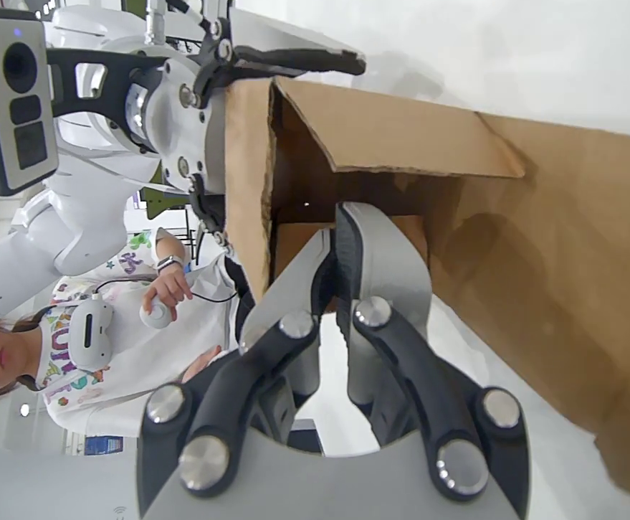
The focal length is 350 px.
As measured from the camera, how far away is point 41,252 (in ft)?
1.499

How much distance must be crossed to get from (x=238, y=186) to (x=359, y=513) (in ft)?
0.391

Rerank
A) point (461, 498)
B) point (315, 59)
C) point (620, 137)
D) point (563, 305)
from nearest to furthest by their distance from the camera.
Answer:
point (461, 498), point (620, 137), point (563, 305), point (315, 59)

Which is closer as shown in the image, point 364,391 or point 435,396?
point 435,396

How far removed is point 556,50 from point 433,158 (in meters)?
0.052

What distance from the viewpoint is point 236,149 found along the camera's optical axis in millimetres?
140

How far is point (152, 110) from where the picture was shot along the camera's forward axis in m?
0.177

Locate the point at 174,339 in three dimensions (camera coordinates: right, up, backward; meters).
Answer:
(-0.334, -0.184, -0.861)

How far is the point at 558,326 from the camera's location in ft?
0.338

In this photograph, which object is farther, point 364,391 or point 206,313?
point 206,313

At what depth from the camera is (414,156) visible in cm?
9.2

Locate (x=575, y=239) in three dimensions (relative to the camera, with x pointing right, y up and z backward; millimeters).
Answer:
(78, 6, -93)

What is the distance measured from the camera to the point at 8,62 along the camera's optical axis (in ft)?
0.394

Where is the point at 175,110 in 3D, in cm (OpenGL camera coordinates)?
(-7.4, 7.8, -17.6)

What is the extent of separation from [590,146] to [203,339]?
896 mm

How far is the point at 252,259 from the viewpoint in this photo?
5.49 inches

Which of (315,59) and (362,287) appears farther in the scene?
(315,59)

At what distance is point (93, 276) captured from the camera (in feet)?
2.871

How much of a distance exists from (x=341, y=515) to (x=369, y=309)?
4.2cm

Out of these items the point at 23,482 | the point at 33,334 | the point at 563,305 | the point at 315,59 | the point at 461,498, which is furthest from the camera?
the point at 33,334

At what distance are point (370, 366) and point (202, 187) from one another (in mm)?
138

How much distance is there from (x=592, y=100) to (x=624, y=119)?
0.011 meters

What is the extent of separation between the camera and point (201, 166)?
17.7 centimetres
